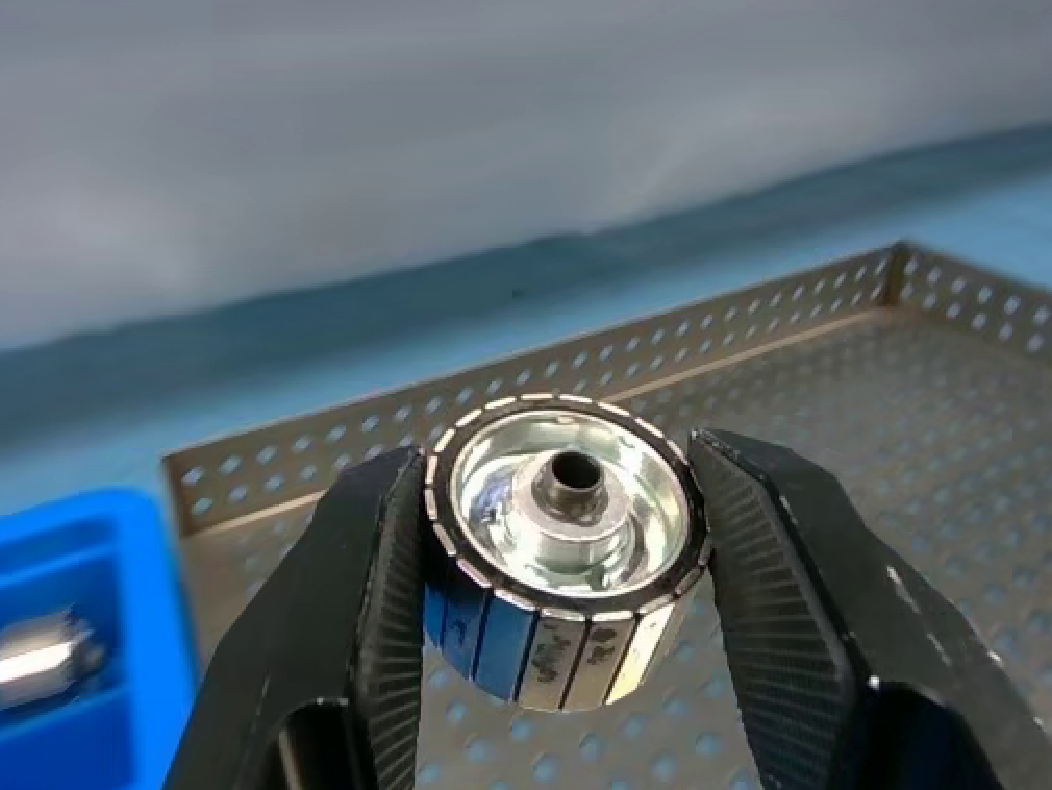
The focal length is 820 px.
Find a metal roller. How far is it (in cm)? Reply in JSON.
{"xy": [569, 545], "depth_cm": 8.9}
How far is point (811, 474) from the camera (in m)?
0.081
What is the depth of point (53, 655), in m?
0.233
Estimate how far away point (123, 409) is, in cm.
43.3
